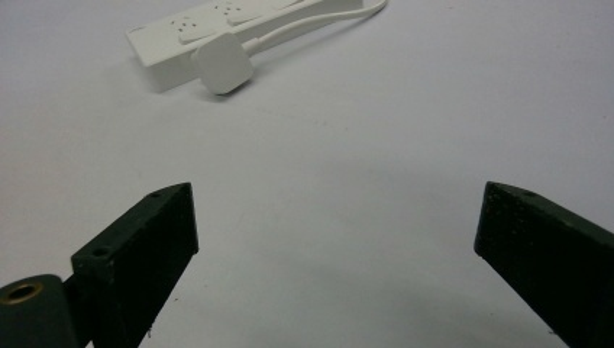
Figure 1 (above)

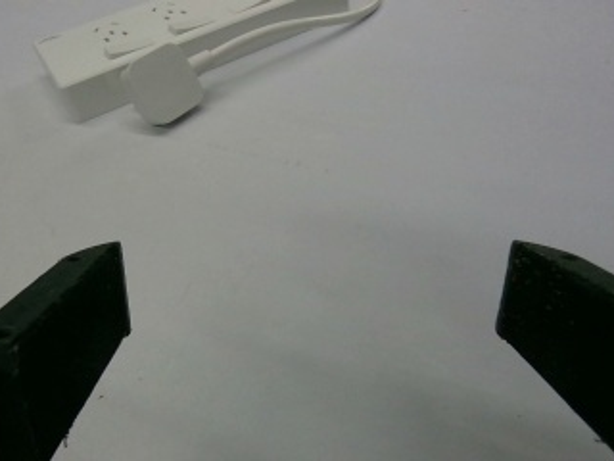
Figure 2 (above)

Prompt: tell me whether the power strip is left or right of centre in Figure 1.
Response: Left.

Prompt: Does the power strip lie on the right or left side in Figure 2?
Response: Left.

